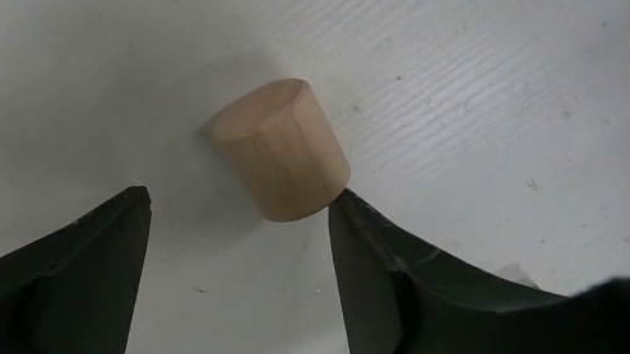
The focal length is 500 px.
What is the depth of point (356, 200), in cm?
12.8
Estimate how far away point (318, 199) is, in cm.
13.0
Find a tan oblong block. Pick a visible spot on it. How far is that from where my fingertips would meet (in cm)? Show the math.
Where the fingertips would meet: at (235, 197), depth ≈ 14.9 cm
Tan oblong block: at (274, 135), depth ≈ 12.2 cm
Forward = object depth - fingertip depth = 12.2 - 14.9 = -2.7 cm
Right of the fingertips ≈ 1.1 cm
Down from the fingertips ≈ -1.8 cm
Total distance = sqrt(forward^2 + right^2 + down^2) = sqrt((-2.7)^2 + 1.1^2 + (-1.8)^2) = 3.4 cm
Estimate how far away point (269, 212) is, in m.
0.135
